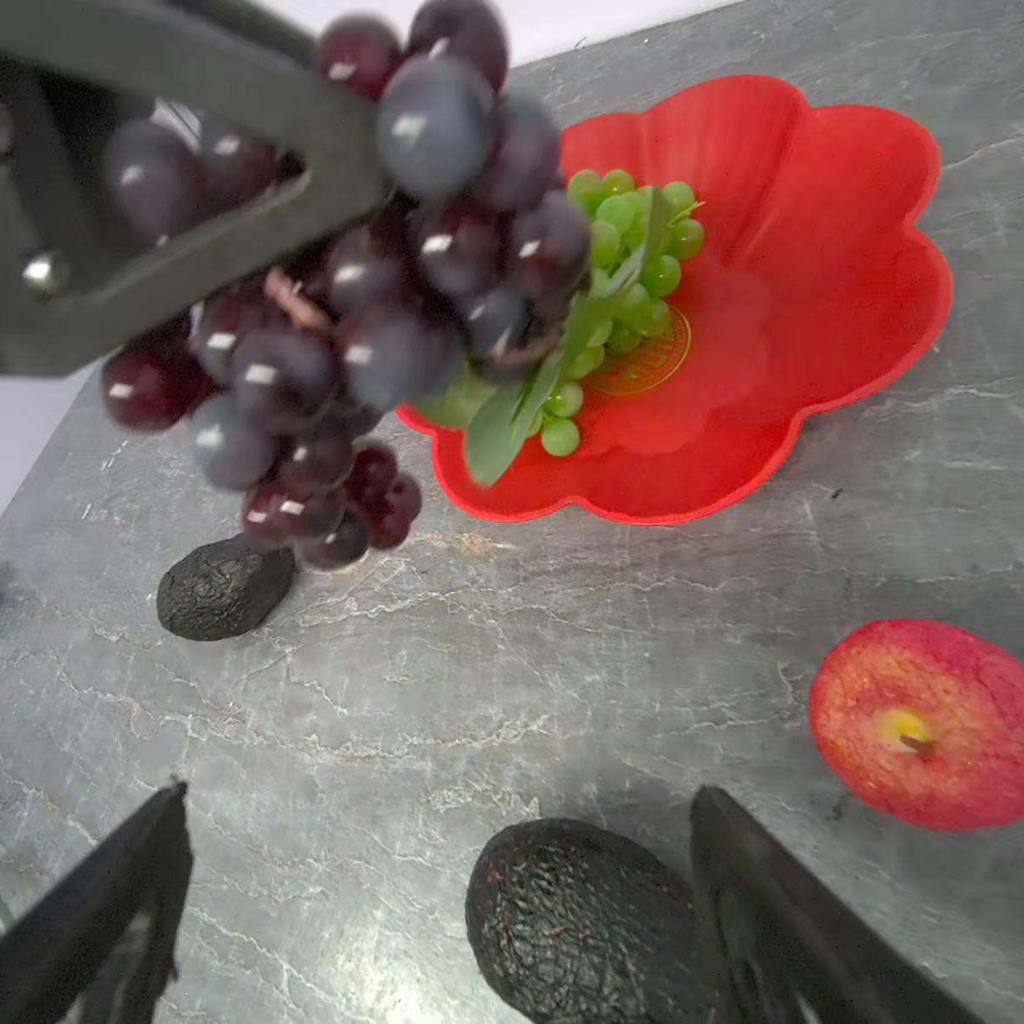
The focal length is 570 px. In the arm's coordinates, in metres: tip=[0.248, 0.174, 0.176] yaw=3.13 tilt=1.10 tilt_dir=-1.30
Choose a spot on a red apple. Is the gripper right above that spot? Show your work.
Red apple: at (932, 716)
Where the gripper would land: (606, 847)
Offset right in the image ≈ 0.095 m
Offset up in the image ≈ 0.027 m
Image right, in the arm's axes = (cos(yaw), sin(yaw)) = (cos(3.13), sin(3.13)) = (-1.000, 0.012)
Image up, in the arm's axes = (-sin(yaw), cos(yaw)) = (-0.012, -1.000)
Move = offset right × image right + offset up × image up = 0.095 × (-1.000, 0.012) + 0.027 × (-0.012, -1.000) = (-0.095, -0.026) m
Target = tip + move = (0.248, 0.174) + (-0.095, -0.026) = (0.153, 0.148) m
Length of the move = √((-0.095)² + (-0.026)²) = 0.098 m
Lined up (within 0.02 m)? 0.098 ≥ 0.02, so no
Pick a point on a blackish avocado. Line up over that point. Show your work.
Blackish avocado: at (226, 584)
Where the gripper would land: (606, 847)
Offset right in the image ≈ -0.201 m
Offset up in the image ≈ 0.129 m
Image right, in the arm's axes = (cos(yaw), sin(yaw)) = (cos(3.13), sin(3.13)) = (-1.000, 0.012)
Image up, in the arm's axes = (-sin(yaw), cos(yaw)) = (-0.012, -1.000)
Move = offset right × image right + offset up × image up = -0.201 × (-1.000, 0.012) + 0.129 × (-0.012, -1.000) = (0.199, -0.131) m
Target = tip + move = (0.248, 0.174) + (0.199, -0.131) = (0.447, 0.043) m
Length of the move = √(0.199² + (-0.131)²) = 0.238 m
Already lined up (within 0.02 m)? 0.238 ≥ 0.02, so no
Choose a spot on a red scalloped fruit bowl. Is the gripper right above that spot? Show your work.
Red scalloped fruit bowl: at (812, 300)
Where the gripper would land: (606, 847)
Offset right in the image ≈ 0.122 m
Offset up in the image ≈ 0.202 m
Image right, in the arm's axes = (cos(yaw), sin(yaw)) = (cos(3.13), sin(3.13)) = (-1.000, 0.012)
Image up, in the arm's axes = (-sin(yaw), cos(yaw)) = (-0.012, -1.000)
Move = offset right × image right + offset up × image up = 0.122 × (-1.000, 0.012) + 0.202 × (-0.012, -1.000) = (-0.124, -0.201) m
Target = tip + move = (0.248, 0.174) + (-0.124, -0.201) = (0.124, -0.027) m
Length of the move = √((-0.124)² + (-0.201)²) = 0.236 m
Lined up (within 0.02 m)? 0.236 ≥ 0.02, so no
